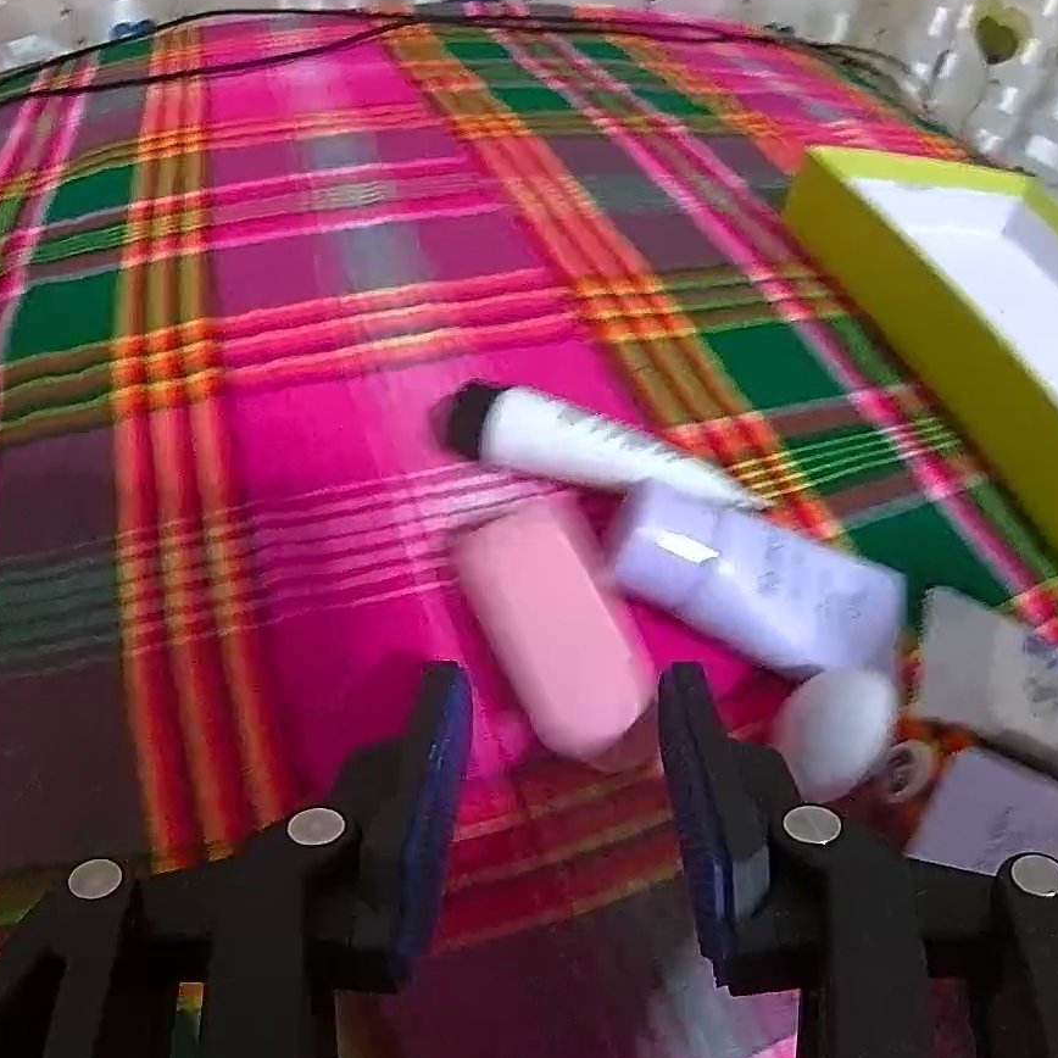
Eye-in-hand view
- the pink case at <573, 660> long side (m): 0.051
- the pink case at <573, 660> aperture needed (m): 0.024
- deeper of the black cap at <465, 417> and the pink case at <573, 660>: black cap
